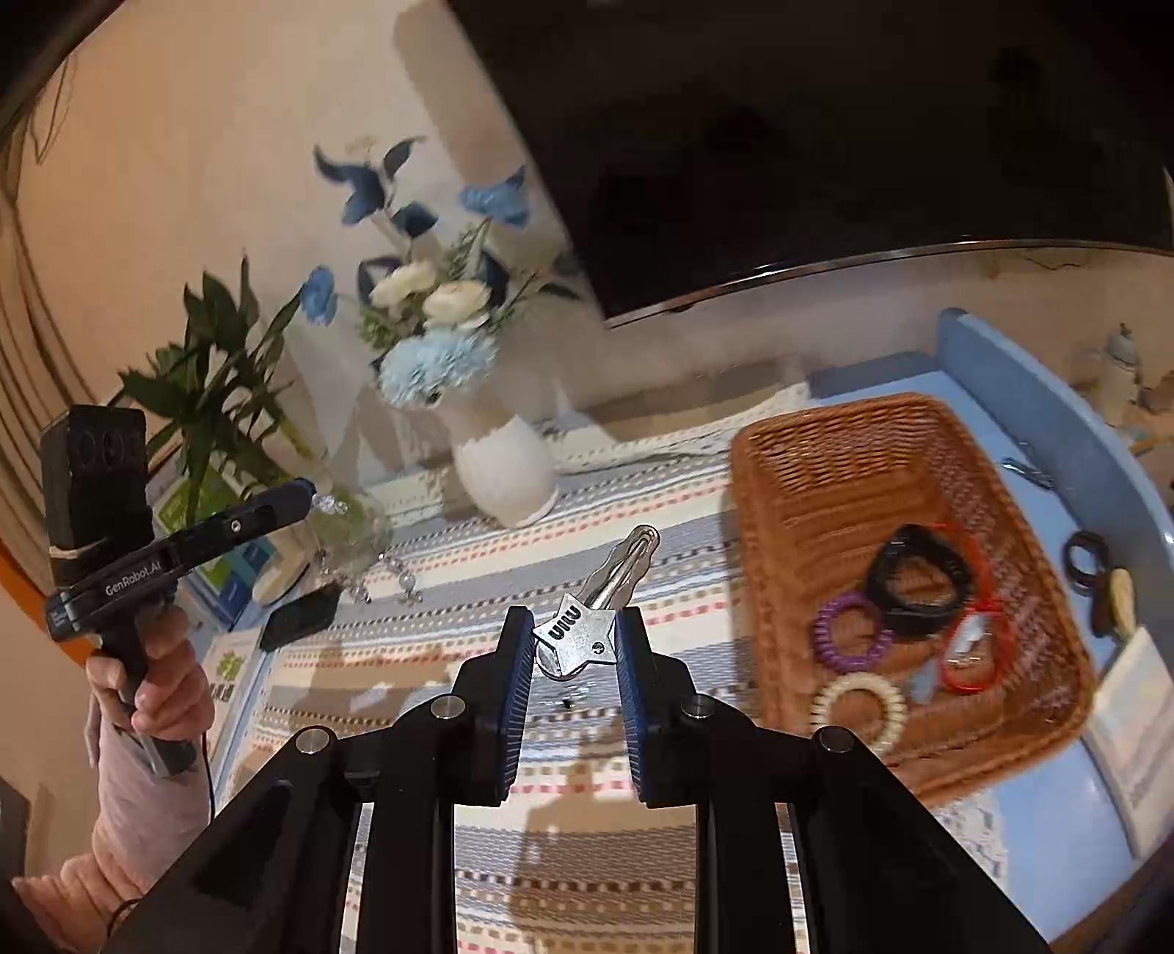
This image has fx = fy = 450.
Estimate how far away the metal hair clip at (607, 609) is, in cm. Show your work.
Actual span: about 4.8 cm
Opposite edges: (547, 676), (650, 562)
Span in pixels = sqrt((650 - 547)^2 + (676 - 562)^2) = 154 px
Depth = focal length * actual span / span in pixels = 450 * 4.8 / 154 = 14.0 cm
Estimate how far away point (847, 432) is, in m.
0.314
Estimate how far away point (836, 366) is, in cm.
45.5
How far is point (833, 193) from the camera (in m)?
0.253
